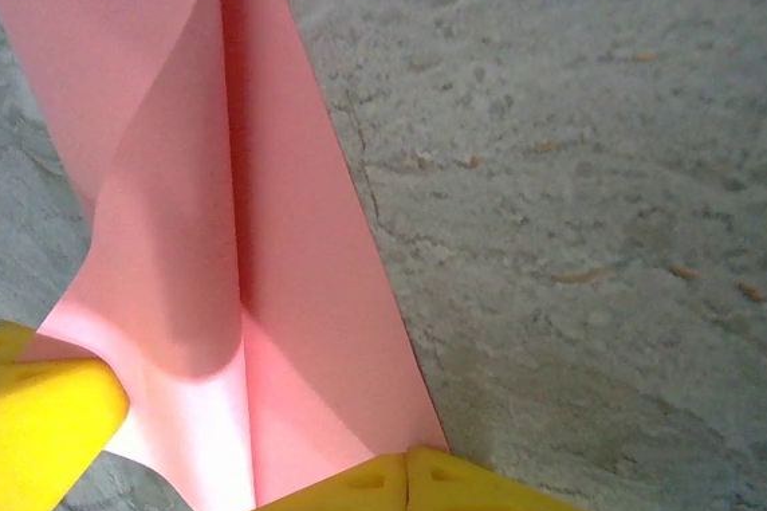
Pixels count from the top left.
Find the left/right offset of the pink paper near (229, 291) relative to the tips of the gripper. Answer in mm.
35 left
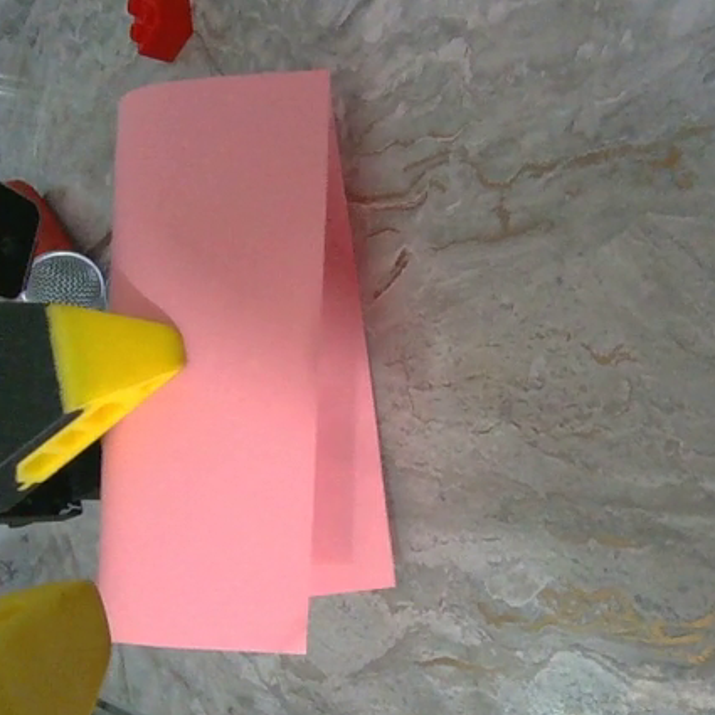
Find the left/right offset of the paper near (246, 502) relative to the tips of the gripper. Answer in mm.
53 left
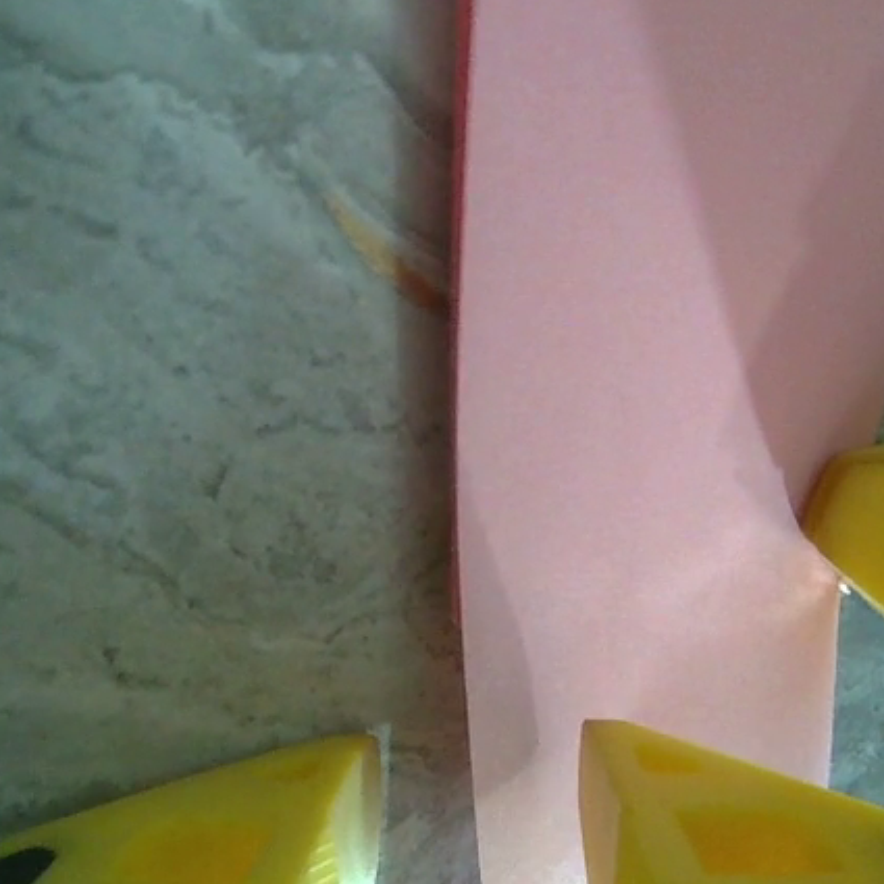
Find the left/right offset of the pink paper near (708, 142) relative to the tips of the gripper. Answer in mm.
27 right
